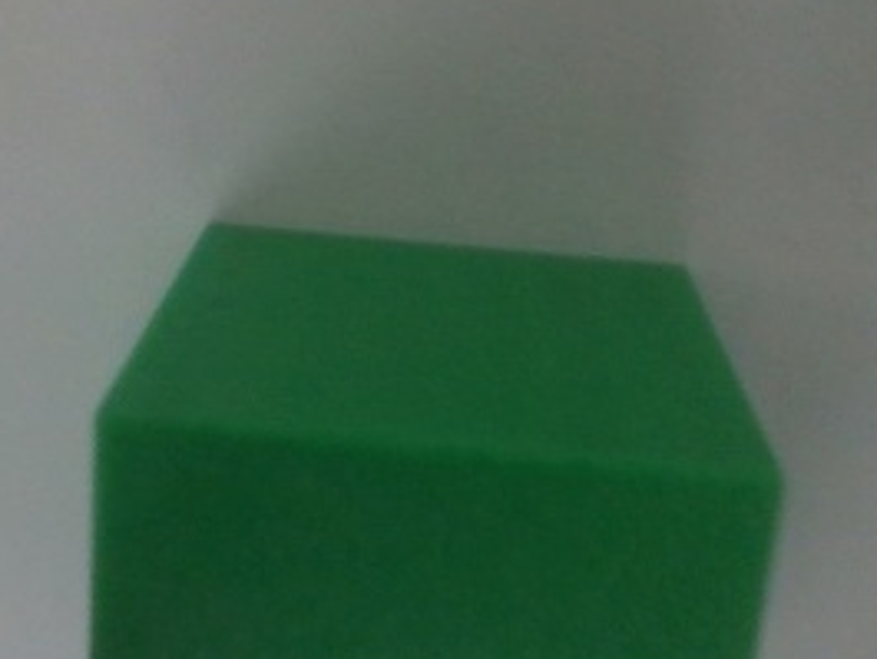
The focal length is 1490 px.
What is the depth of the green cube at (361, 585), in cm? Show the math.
Physical size ≈ 5.0 cm
Edge pixels: (97, 579), (758, 595)
Apparent size = √((758 - 97)² + (595 - 579)²) = 661 px
Distance = focal length × physical size / apparent size = 1490 × 5.0 / 661 = 11.3 cm
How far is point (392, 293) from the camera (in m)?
0.142
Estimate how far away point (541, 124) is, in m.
0.150
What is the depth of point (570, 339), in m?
0.136
